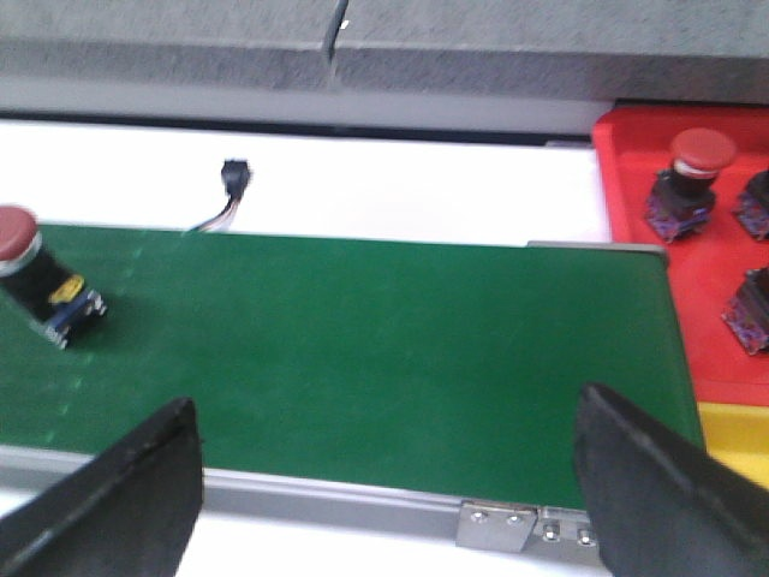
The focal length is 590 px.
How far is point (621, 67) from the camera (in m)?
0.424
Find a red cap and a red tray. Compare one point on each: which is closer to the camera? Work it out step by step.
Red cap: at (705, 149), depth ≈ 37.3 cm
Red tray: at (711, 261), depth ≈ 41.2 cm
Depths: 37.3 < 41.2
Closer to the camera: red cap
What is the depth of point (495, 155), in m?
0.496
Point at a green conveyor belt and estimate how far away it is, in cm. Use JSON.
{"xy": [421, 367], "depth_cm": 30.0}
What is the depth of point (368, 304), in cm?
32.4
